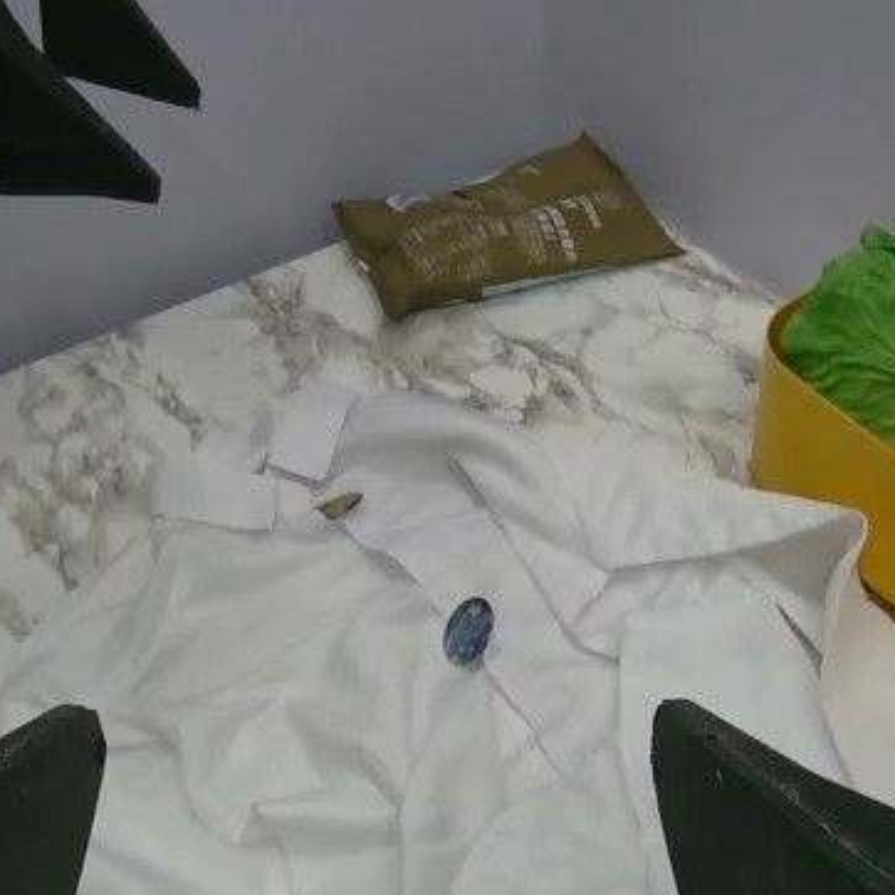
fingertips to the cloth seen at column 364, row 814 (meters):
0.382
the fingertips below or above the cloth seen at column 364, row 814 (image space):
above
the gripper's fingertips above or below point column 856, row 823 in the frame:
above
